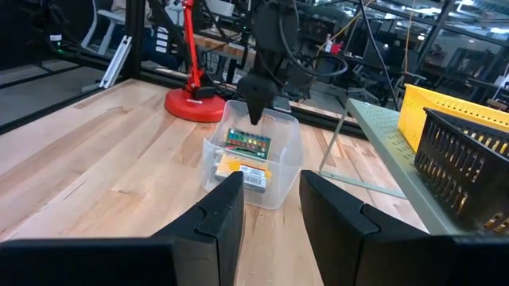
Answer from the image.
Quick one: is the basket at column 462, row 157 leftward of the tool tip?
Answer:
No
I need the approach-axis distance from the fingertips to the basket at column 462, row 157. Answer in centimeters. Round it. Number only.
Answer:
6
